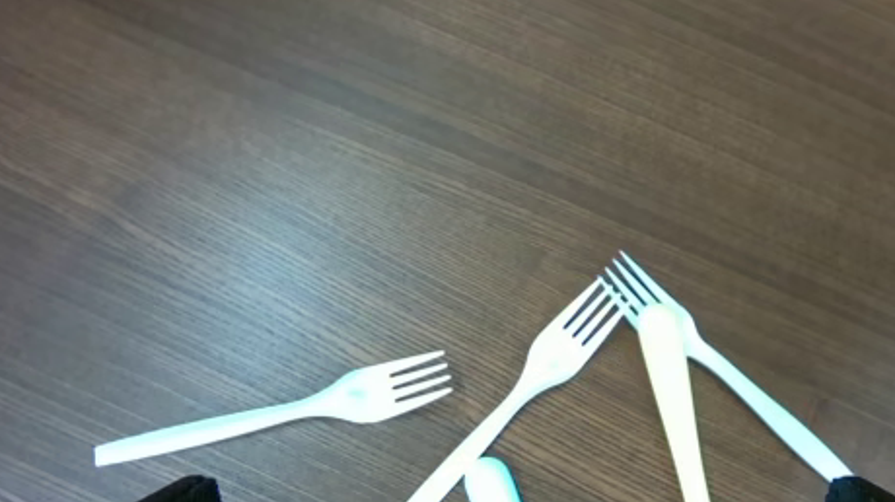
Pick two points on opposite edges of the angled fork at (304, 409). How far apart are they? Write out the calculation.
Physical span ≈ 16.9 cm
Opposite edges: (95, 460), (451, 375)
Apparent span = sqrt((451 - 95)^2 + (460 - 375)^2) = 366 px
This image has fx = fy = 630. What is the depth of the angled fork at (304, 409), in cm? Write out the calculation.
Distance from the camera = focal length * physical span / apparent span = 630 * 16.9 / 366 = 29.1 cm
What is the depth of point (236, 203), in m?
0.33
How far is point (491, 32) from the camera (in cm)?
37.8
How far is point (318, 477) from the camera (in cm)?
29.9
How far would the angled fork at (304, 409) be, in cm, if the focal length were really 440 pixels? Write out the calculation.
Distance from the camera = focal length * physical span / apparent span = 440 * 16.9 / 366 = 20.3 cm
